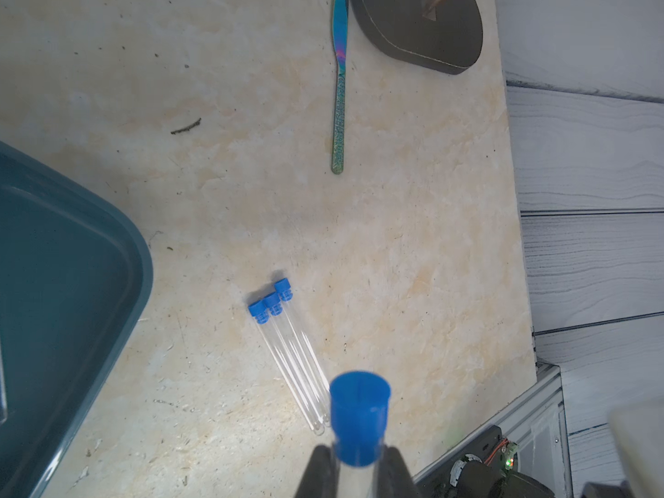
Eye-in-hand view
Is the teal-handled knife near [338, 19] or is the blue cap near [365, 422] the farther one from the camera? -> teal-handled knife
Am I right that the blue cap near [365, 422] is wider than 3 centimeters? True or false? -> false
